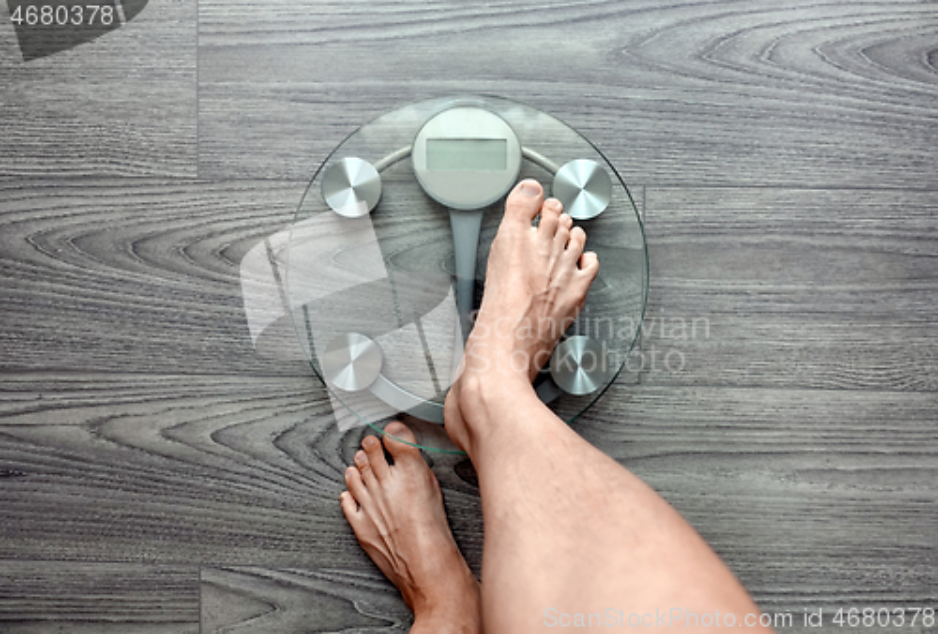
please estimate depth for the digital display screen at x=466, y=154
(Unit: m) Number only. 0.803
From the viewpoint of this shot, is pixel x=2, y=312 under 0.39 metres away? no
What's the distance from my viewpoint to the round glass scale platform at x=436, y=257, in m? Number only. 0.817
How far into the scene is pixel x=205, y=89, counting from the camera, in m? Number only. 0.868
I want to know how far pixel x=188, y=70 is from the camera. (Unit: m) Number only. 0.869
